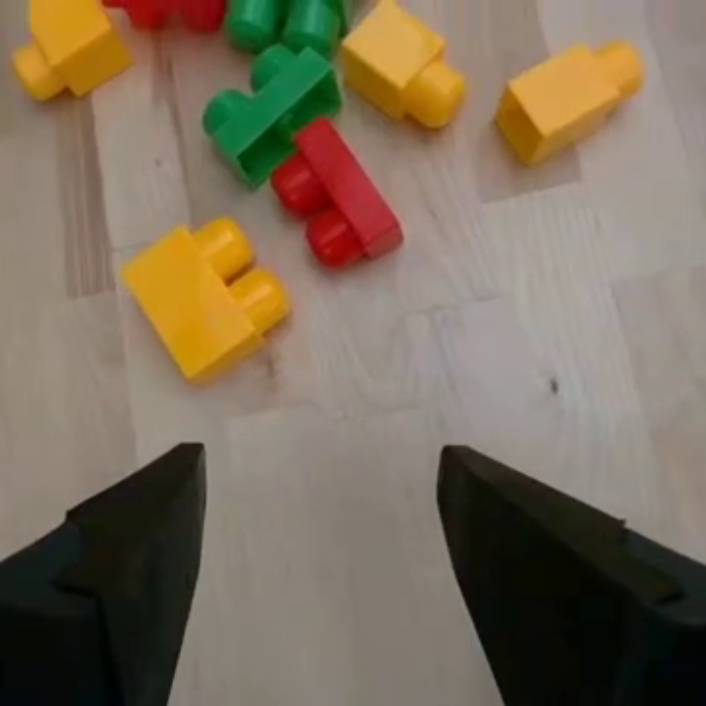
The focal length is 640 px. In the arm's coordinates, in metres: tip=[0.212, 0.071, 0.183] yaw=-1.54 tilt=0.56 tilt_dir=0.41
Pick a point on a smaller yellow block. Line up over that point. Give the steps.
Smaller yellow block: pixel (565, 95)
Going straight down, the gripper lands at: (385, 461)
Offset right in the image ≈ 0.082 m
Offset up in the image ≈ 0.157 m
Image right, in the arm's axes = (cos(yaw), sin(yaw)) = (cos(-1.54), sin(-1.54)) = (0.031, -1.000)
Image up, in the arm's axes = (-sin(yaw), cos(yaw)) = (1.000, 0.031)
Move = offset right · image right + offset up · image up = 0.082 · (0.031, -1.000) + 0.157 · (1.000, 0.031) = (0.160, -0.077) m
Target = tip + move = (0.212, 0.071) + (0.160, -0.077) = (0.372, -0.006) m
Length of the move = √(0.160² + (-0.077)²) = 0.178 m
Lined up already (within 0.02 m)? 0.178 ≥ 0.02, so no
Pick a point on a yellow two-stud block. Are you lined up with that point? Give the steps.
Yellow two-stud block: pixel (73, 57)
Going straight down, the gripper lands at: (385, 461)
Offset right in the image ≈ -0.150 m
Offset up in the image ≈ 0.203 m
Image right, in the arm's axes = (cos(yaw), sin(yaw)) = (cos(-1.54), sin(-1.54)) = (0.031, -1.000)
Image up, in the arm's axes = (-sin(yaw), cos(yaw)) = (1.000, 0.031)
Move = offset right · image right + offset up · image up = -0.150 · (0.031, -1.000) + 0.203 · (1.000, 0.031) = (0.198, 0.156) m
Target = tip + move = (0.212, 0.071) + (0.198, 0.156) = (0.410, 0.227) m
Length of the move = √(0.198² + 0.156²) = 0.252 m
Lined up (within 0.02 m)? 0.252 ≥ 0.02, so no
